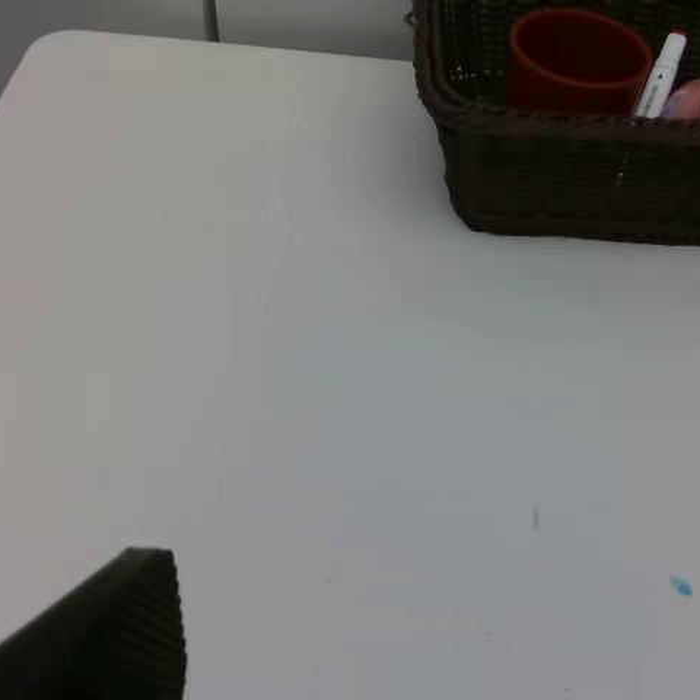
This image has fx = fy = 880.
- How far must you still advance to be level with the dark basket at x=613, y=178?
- 40.2 cm
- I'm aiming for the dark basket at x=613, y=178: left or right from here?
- right
